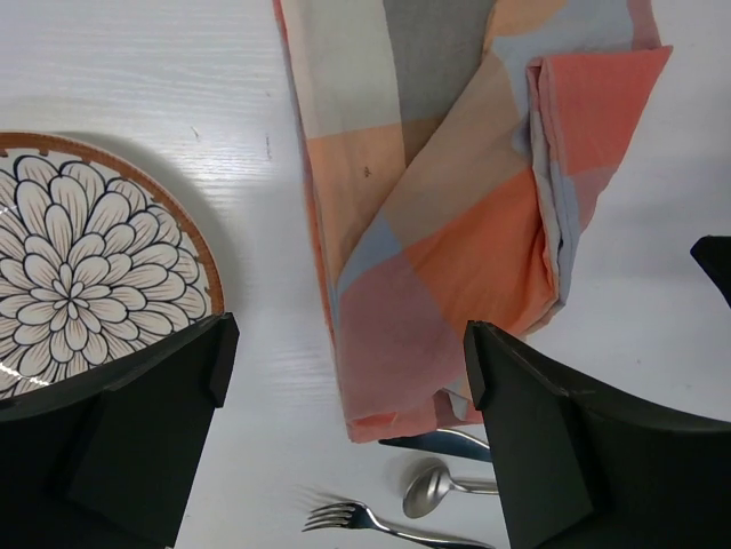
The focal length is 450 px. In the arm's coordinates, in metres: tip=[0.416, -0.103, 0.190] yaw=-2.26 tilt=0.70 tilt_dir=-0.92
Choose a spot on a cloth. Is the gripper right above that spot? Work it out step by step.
Cloth: pixel (468, 125)
Where the gripper would land: (312, 254)
Offset right in the picture: about 0.096 m
Offset up in the picture: about 0.085 m
Picture right, in the arm's axes = (cos(yaw), sin(yaw)) = (cos(-2.26), sin(-2.26)) = (-0.636, -0.772)
Picture up, in the arm's axes = (-sin(yaw), cos(yaw)) = (0.772, -0.636)
Move = offset right * picture right + offset up * picture up = 0.096 * (-0.636, -0.772) + 0.085 * (0.772, -0.636) = (0.005, -0.128) m
Target = tip + move = (0.416, -0.103) + (0.005, -0.128) = (0.421, -0.231) m
Distance to move = sqrt(0.005^2 + (-0.128)^2) = 0.128 m
Lined up (within 0.02 m)? 0.128 >= 0.02, so no
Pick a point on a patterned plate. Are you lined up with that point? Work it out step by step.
Patterned plate: pixel (107, 268)
Where the gripper would land: (312, 254)
Offset right in the picture: about -0.132 m
Offset up in the picture: about -0.005 m
Picture right, in the arm's axes = (cos(yaw), sin(yaw)) = (cos(-2.26), sin(-2.26)) = (-0.636, -0.772)
Picture up, in the arm's axes = (-sin(yaw), cos(yaw)) = (0.772, -0.636)
Move = offset right * picture right + offset up * picture up = -0.132 * (-0.636, -0.772) + (-0.005) * (0.772, -0.636) = (0.080, 0.105) m
Target = tip + move = (0.416, -0.103) + (0.080, 0.105) = (0.496, 0.002) m
Distance to move = sqrt(0.080^2 + 0.105^2) = 0.132 m
Lined up (within 0.02 m)? 0.132 >= 0.02, so no
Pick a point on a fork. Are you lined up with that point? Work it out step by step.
Fork: pixel (351, 515)
Where the gripper would land: (312, 254)
Offset right in the picture: about 0.029 m
Offset up in the picture: about -0.224 m
Picture right, in the arm's axes = (cos(yaw), sin(yaw)) = (cos(-2.26), sin(-2.26)) = (-0.636, -0.772)
Picture up, in the arm's axes = (-sin(yaw), cos(yaw)) = (0.772, -0.636)
Move = offset right * picture right + offset up * picture up = 0.029 * (-0.636, -0.772) + (-0.224) * (0.772, -0.636) = (-0.191, 0.120) m
Target = tip + move = (0.416, -0.103) + (-0.191, 0.120) = (0.225, 0.017) m
Distance to move = sqrt((-0.191)^2 + 0.120^2) = 0.226 m
Lined up (within 0.02 m)? 0.226 >= 0.02, so no
